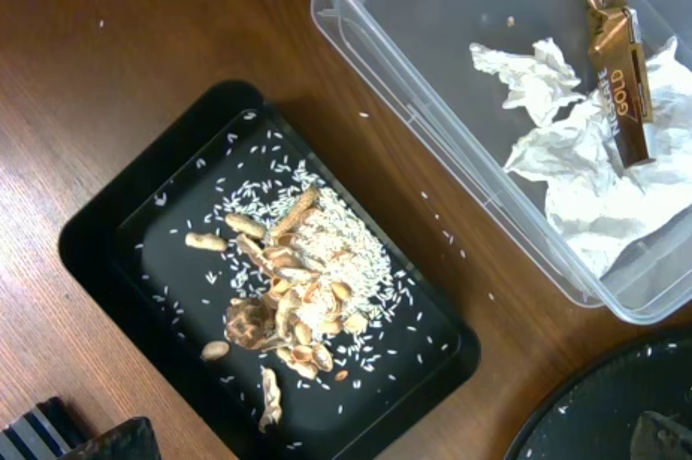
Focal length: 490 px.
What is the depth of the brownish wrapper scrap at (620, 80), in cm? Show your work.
True size ≈ 3.4 cm
Opposite edges: (598, 85), (647, 76)
Size in the image = √((647 − 598)² + (85 − 76)²) = 50 px
Distance = focal length × true size ÷ size in the image = 490 × 3.4 ÷ 50 = 33.3 cm
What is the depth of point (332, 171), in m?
0.376
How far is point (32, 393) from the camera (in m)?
0.385
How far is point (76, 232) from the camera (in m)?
0.347
